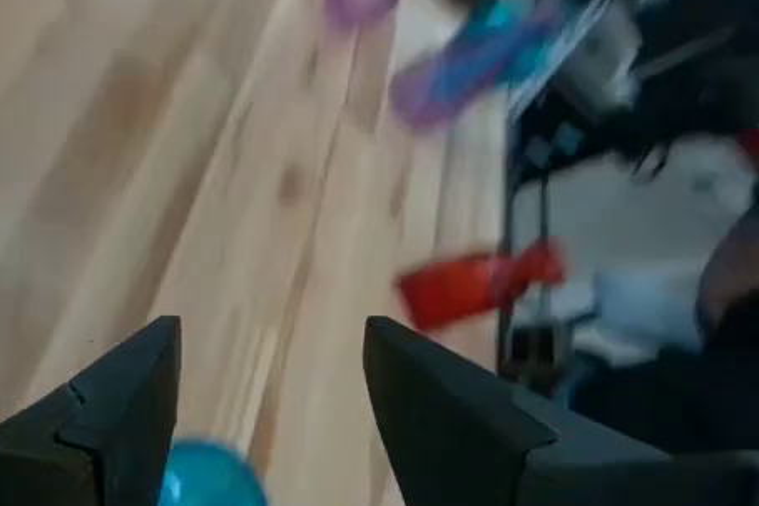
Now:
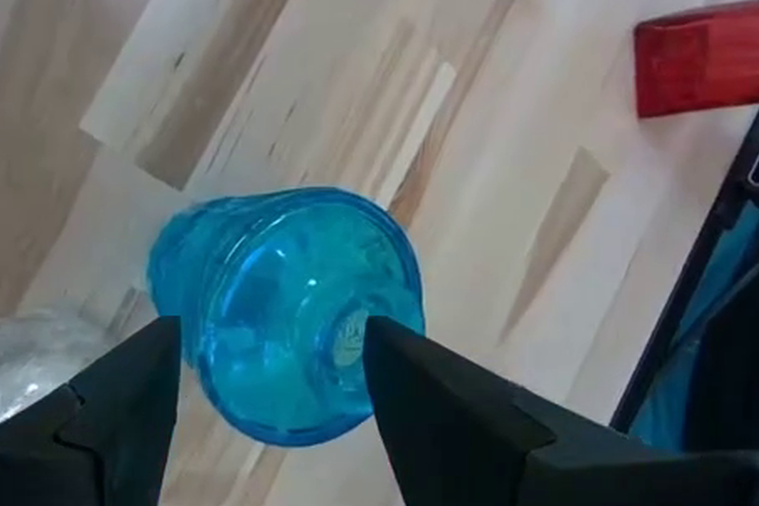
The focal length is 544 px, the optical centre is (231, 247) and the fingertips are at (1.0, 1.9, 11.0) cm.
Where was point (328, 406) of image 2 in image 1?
out of view
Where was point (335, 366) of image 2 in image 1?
out of view
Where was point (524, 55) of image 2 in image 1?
[323, 310]
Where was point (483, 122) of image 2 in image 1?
[307, 362]
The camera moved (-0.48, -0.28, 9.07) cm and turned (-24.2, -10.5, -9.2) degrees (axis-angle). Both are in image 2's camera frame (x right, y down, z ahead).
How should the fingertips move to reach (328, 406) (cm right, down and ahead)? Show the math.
In image 1: out of view, so can't triangulate
Estimated depth ≈ 13.1 cm
Right of the camera = (x − centre x) × depth ÷ focal length = (328 − 231) × 13.1 ÷ 544 = 2.3 cm
Down from the camera = (y − centre y) × depth ÷ focal length = (406 − 247) × 13.1 ÷ 544 = 3.8 cm
From the fingertips = (right, down, depth) − fingertips = (2.3, 3.8, 13.1) − (1.0, 1.9, 11.0) = (1.3, 1.9, 2.1) cm
Is that point where the fingertips would close? no
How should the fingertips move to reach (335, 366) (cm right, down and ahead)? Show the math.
In image 1: out of view, so can't triangulate
Estimated depth ≈ 13.0 cm
Right of the camera = (x − centre x) × depth ÷ focal length = (335 − 231) × 13.0 ÷ 544 = 2.5 cm
Down from the camera = (y − centre y) × depth ÷ focal length = (366 − 247) × 13.0 ÷ 544 = 2.8 cm
From the fingertips = (right, down, depth) − fingertips = (2.5, 2.8, 13.0) − (1.0, 1.9, 11.0) = (1.5, 0.9, 2.0) cm
Is that point where the fingertips would close? no
